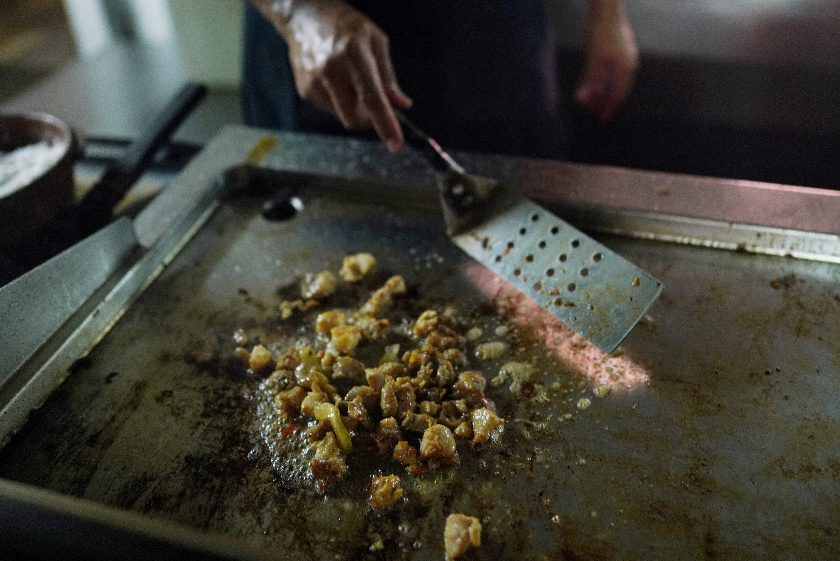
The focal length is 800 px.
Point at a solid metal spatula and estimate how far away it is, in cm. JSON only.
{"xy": [538, 252], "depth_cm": 61.9}
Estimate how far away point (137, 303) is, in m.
0.642
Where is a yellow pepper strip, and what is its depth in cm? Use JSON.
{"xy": [336, 425], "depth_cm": 53.3}
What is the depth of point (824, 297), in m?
0.613
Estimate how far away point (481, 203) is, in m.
0.669
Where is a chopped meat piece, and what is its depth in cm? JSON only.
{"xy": [328, 462], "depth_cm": 51.8}
